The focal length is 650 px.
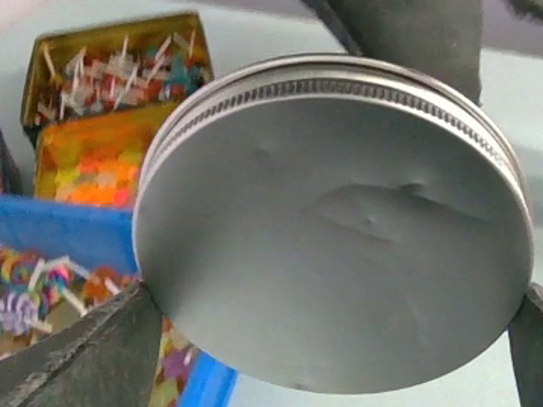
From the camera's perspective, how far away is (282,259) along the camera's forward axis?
0.125 m

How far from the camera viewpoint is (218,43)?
773 millimetres

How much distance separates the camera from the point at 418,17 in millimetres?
146

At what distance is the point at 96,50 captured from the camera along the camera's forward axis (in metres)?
0.728

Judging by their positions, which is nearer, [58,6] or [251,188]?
[251,188]

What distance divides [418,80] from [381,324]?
5.1 cm

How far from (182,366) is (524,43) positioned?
56.8cm

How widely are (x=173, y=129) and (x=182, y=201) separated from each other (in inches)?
0.52

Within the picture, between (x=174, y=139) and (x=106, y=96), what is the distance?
0.590 m

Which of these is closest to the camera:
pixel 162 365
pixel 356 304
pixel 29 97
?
pixel 356 304

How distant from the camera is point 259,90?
11.0cm

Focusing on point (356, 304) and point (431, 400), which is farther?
point (431, 400)

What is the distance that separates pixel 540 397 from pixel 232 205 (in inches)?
2.68

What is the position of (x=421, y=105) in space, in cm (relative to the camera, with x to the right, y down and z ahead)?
(2.5, -1.6, 10.6)

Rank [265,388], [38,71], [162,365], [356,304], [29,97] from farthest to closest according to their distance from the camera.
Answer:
[38,71] → [29,97] → [265,388] → [162,365] → [356,304]

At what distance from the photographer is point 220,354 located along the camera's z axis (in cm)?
14.4

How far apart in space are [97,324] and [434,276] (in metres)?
0.062

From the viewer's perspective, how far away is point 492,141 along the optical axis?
111 mm

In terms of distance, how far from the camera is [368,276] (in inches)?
4.90

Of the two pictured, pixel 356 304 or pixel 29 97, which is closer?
pixel 356 304

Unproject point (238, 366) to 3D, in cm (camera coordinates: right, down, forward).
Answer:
(-0.7, 3.6, 14.6)

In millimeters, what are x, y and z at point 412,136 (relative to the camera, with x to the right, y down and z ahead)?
(24, -11, 106)

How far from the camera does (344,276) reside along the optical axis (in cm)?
12.5
